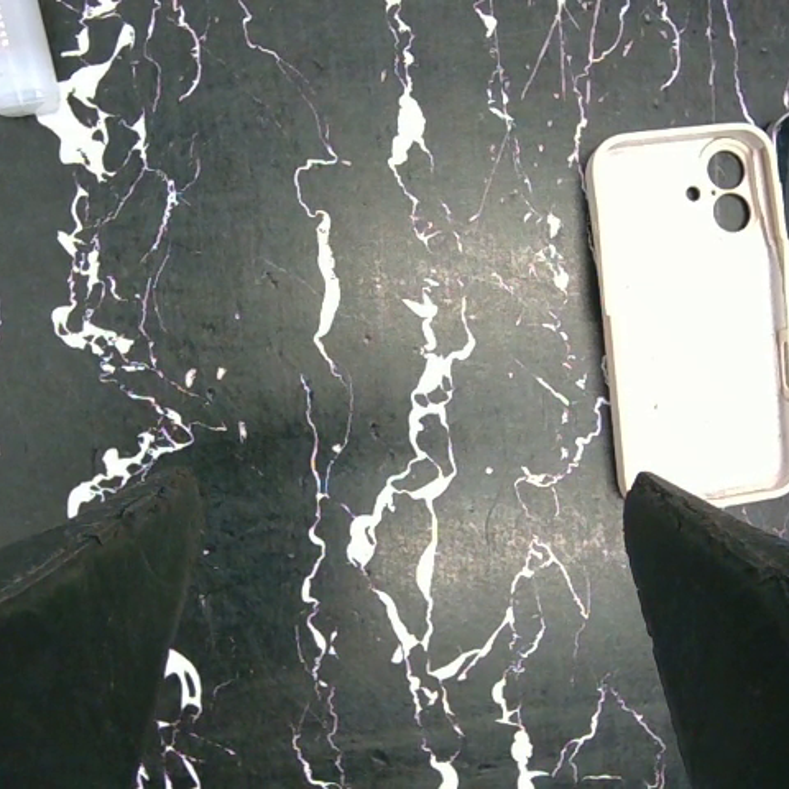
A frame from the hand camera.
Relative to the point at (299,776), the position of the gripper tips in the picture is higher.
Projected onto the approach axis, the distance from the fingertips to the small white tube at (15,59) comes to 17.1cm.
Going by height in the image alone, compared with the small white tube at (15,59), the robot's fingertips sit lower.
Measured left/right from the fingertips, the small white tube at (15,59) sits 14.2cm left.
